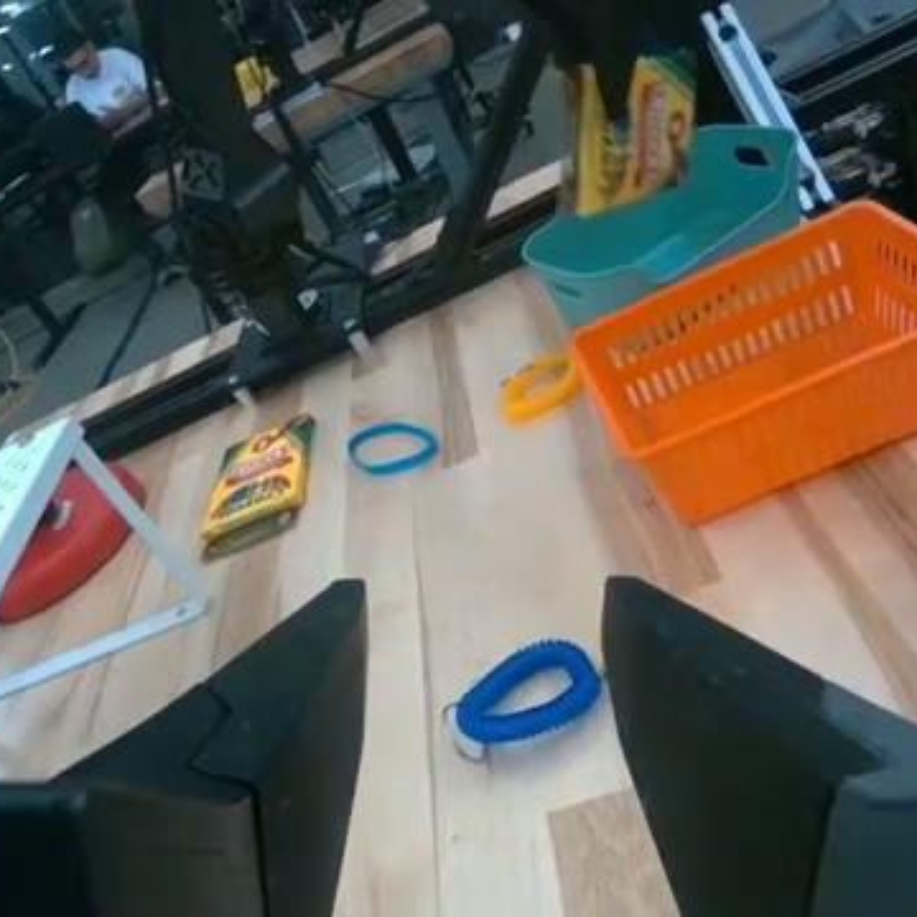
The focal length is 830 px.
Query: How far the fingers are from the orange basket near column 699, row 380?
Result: 343 millimeters
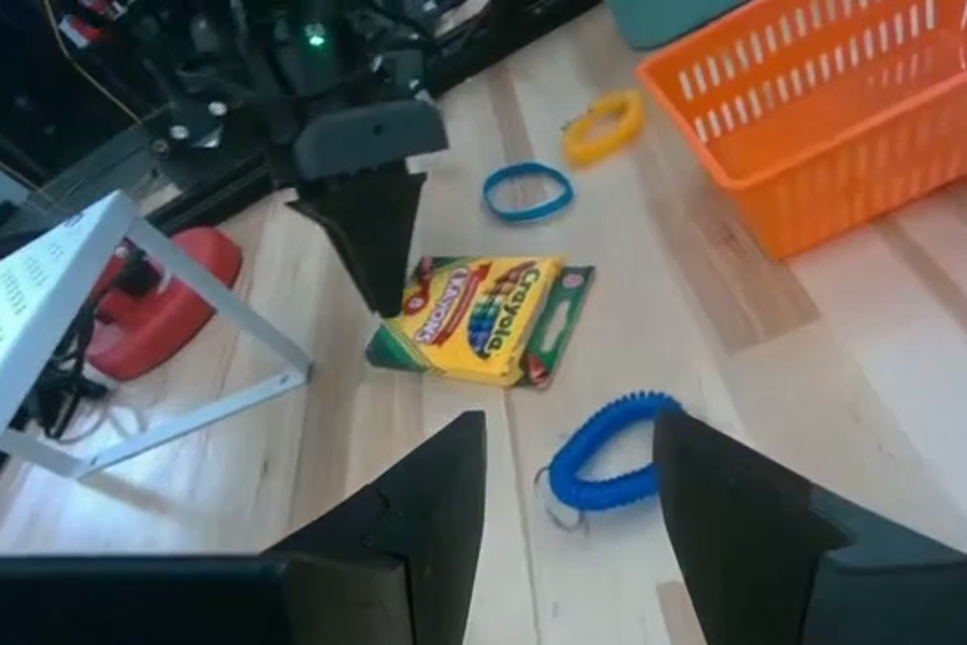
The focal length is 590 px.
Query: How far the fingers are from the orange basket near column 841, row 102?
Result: 256 millimeters
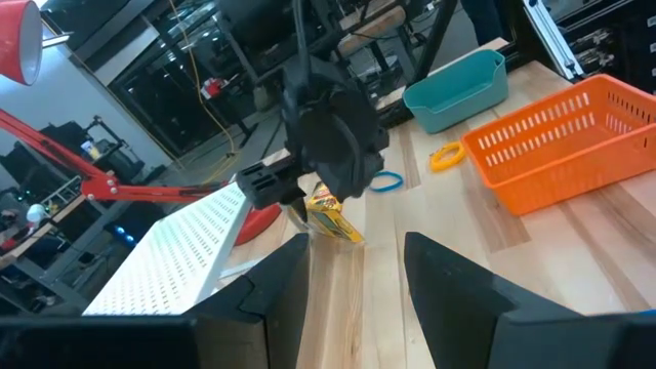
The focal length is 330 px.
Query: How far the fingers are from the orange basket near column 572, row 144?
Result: 372 millimeters
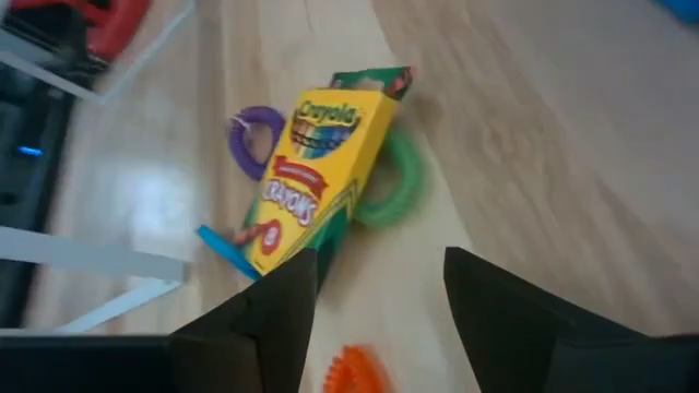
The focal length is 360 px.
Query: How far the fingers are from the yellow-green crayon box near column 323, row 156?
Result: 69 millimeters
